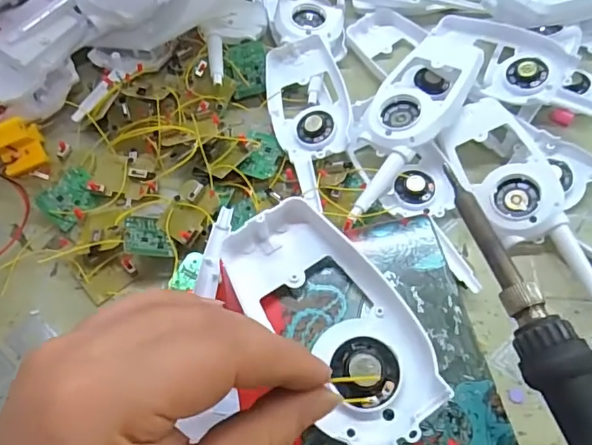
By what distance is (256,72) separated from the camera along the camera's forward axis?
0.41m

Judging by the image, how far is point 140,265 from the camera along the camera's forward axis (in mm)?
351

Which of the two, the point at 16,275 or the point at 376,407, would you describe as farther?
the point at 16,275

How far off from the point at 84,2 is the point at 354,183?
0.25 meters

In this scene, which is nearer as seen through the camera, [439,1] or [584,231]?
[584,231]

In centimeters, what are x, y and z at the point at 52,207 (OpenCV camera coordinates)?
(-17.7, -1.1, 36.7)

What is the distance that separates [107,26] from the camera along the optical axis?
40.6cm

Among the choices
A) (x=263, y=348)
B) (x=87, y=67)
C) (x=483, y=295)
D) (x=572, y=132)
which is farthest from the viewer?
(x=87, y=67)

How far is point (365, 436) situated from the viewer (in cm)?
19.7

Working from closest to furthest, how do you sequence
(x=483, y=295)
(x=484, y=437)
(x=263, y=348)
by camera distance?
1. (x=263, y=348)
2. (x=484, y=437)
3. (x=483, y=295)

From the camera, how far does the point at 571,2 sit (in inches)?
15.04

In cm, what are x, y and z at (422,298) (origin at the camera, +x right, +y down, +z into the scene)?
(5.8, 3.5, 23.1)

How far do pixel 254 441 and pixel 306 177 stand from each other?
8.86 inches

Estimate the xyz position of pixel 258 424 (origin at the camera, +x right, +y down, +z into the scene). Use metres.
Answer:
(-0.011, 0.059, 0.148)

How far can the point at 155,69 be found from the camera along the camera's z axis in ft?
1.42

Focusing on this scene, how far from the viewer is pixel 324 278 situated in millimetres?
240

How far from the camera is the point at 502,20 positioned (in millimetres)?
409

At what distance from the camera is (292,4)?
0.43 m

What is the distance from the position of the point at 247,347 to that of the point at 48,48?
357mm

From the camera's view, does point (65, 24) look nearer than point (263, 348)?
No

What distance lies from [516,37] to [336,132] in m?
0.16

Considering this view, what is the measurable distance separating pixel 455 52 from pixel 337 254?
223mm

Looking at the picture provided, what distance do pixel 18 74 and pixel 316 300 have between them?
333mm
